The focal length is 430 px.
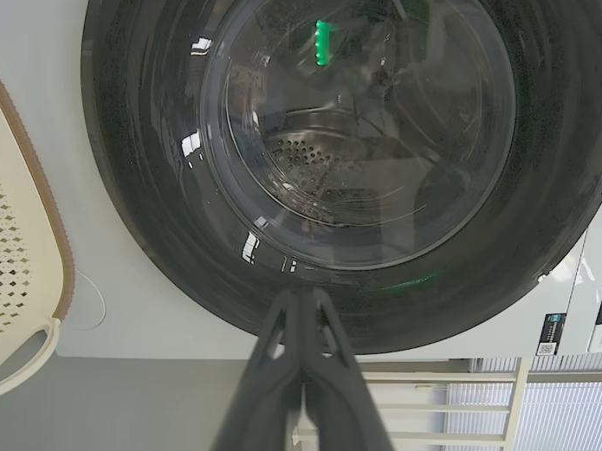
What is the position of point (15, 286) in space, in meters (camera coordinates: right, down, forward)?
(-0.301, 0.065, 0.447)

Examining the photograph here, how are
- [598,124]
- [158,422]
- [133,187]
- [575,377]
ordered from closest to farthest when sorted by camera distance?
[598,124] < [133,187] < [158,422] < [575,377]

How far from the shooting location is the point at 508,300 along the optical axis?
1.294ft

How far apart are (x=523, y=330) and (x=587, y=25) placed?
31.5 cm

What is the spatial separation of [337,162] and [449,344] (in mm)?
246

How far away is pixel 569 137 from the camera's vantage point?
332mm

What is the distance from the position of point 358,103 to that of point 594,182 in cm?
21.2

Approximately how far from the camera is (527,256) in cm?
37.8

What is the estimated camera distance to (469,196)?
1.278ft

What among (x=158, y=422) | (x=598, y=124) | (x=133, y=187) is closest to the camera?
(x=598, y=124)

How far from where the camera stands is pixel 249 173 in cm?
43.7

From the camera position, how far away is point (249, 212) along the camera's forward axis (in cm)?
44.8

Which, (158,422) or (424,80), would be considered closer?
(424,80)

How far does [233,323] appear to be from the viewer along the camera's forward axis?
449 mm

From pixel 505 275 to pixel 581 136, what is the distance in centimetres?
13.8

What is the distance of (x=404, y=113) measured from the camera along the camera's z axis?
0.389 meters

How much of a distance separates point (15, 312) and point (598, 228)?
0.581 metres

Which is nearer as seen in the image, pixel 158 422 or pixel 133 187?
pixel 133 187

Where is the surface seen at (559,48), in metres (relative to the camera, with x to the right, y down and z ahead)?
(0.193, -0.132, 0.306)

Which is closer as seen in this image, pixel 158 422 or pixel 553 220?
pixel 553 220

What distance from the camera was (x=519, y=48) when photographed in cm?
32.3

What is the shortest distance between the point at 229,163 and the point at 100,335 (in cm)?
29.7

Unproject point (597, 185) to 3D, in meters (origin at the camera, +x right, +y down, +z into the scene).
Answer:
(0.244, -0.033, 0.338)
